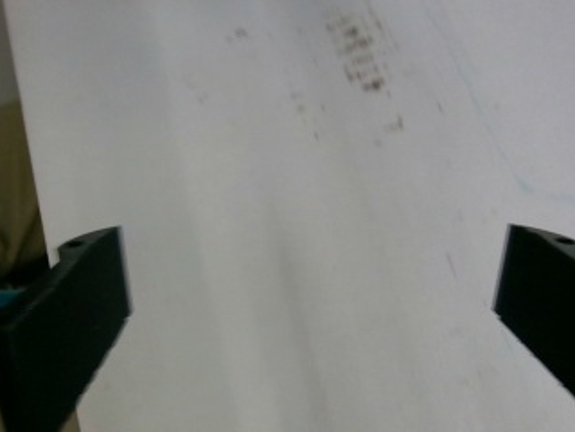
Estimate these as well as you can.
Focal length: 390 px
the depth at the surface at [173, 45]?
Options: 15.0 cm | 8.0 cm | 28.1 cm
28.1 cm
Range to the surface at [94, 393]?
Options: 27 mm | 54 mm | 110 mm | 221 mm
221 mm
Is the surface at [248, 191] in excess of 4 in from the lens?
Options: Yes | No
Yes
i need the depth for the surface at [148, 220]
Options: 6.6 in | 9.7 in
9.7 in
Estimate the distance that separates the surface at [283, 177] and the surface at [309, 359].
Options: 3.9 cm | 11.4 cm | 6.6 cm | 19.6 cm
11.4 cm
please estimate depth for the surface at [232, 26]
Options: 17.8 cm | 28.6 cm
28.6 cm
